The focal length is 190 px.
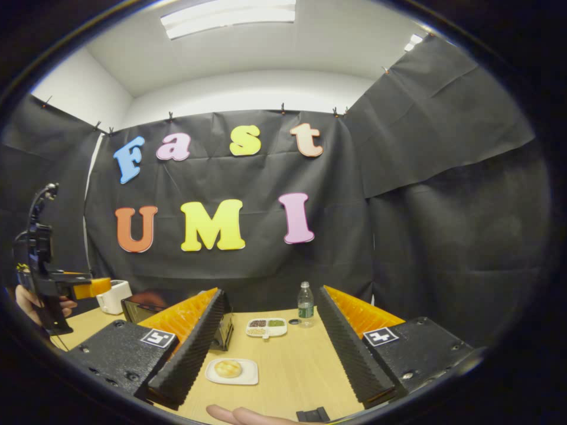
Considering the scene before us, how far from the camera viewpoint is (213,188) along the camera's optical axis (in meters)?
1.057

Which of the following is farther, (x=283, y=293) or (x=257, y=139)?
(x=257, y=139)

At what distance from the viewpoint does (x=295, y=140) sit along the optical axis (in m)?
1.239

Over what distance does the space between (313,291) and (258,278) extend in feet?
1.059

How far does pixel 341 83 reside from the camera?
158.9cm

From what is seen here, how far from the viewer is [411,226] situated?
0.752 metres

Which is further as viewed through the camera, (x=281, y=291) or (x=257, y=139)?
(x=257, y=139)

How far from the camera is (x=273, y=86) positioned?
4.766 feet

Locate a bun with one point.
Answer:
(228, 368)

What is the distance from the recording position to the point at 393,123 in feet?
2.680

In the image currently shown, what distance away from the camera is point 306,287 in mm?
658

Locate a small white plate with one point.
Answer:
[249, 378]

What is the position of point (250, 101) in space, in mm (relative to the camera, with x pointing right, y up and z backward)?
(-258, 1054, -1325)

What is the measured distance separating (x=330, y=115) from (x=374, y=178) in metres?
0.753

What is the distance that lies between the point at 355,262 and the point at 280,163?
82.7 cm

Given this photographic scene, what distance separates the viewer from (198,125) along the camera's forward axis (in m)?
1.131

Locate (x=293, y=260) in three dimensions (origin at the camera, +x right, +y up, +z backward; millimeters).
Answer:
(60, -301, -1021)

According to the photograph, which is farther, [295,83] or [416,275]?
[295,83]

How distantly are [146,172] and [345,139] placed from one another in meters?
1.425
